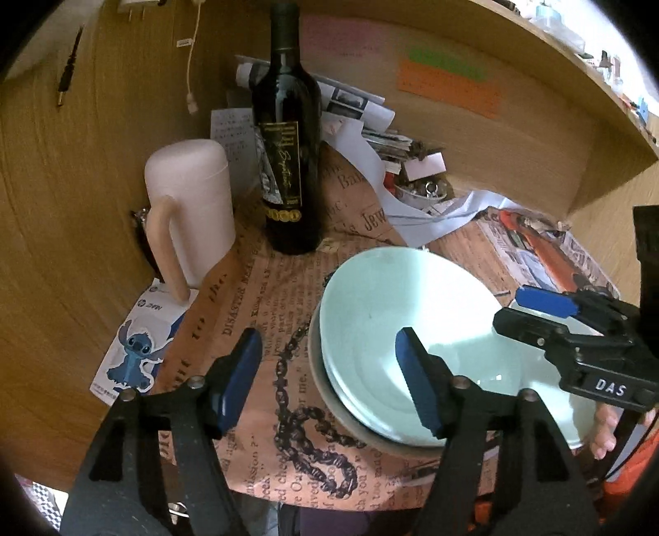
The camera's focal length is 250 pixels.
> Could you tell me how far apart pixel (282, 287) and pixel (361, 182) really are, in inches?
6.6 in
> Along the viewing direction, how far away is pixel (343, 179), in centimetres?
31.4 cm
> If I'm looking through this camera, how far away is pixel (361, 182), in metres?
0.315 m
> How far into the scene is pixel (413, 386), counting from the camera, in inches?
3.5 in
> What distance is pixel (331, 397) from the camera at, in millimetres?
118 mm
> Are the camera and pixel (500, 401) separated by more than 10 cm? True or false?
false
